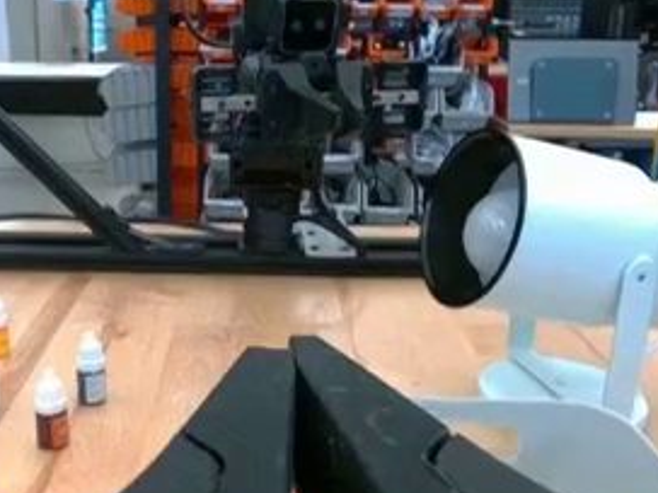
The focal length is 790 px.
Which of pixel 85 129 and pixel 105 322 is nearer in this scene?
pixel 105 322

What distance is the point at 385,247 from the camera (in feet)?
2.679

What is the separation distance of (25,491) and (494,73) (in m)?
2.169

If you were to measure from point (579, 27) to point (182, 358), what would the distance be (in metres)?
4.610

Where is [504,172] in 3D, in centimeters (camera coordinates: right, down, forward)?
(11.0, -4.8, 52.6)

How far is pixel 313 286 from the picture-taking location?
0.754 metres

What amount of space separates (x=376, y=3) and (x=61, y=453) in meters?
2.034

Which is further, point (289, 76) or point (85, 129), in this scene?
point (85, 129)

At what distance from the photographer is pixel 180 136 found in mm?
2679

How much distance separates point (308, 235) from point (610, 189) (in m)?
0.383

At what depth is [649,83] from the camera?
101.18 inches

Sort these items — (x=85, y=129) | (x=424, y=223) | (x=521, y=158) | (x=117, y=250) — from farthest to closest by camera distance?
1. (x=85, y=129)
2. (x=117, y=250)
3. (x=424, y=223)
4. (x=521, y=158)

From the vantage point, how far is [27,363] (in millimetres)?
558

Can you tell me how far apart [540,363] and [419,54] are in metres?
1.856

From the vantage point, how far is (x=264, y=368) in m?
0.093

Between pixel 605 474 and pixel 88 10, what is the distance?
484.4cm

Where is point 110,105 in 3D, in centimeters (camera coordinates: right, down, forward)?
(-80.6, -52.0, 278.3)

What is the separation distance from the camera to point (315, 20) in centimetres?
59.1

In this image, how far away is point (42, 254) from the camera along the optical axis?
0.753 m

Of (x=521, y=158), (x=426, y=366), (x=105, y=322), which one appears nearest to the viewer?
(x=521, y=158)

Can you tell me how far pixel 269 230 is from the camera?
2.521 ft

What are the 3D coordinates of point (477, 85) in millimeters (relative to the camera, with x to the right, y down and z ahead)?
(414, -462, 2320)

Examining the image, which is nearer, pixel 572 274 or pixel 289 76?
pixel 572 274
